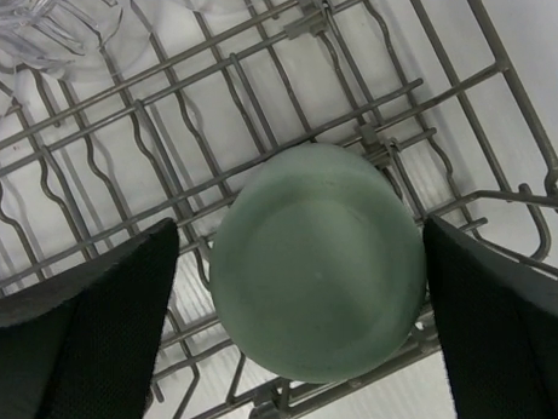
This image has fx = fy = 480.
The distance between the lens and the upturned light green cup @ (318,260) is thirteen centimetres.
